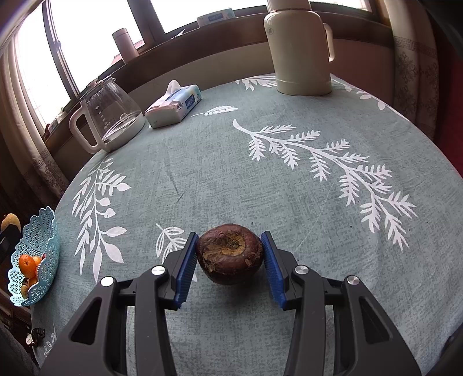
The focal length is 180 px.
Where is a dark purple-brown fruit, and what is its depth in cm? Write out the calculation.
Pixel: (229, 251)
Edges: (200, 265), (260, 241)
Apparent size = √((260 − 200)² + (265 − 241)²) = 65 px
True size ≈ 4.0 cm
Depth = focal length × true size ÷ apparent size = 180 × 4.0 ÷ 65 = 11.1 cm
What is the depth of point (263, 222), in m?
0.143
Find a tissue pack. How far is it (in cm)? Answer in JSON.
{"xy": [169, 110], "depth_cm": 33.4}
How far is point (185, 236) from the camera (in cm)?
15.7
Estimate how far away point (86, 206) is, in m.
0.251
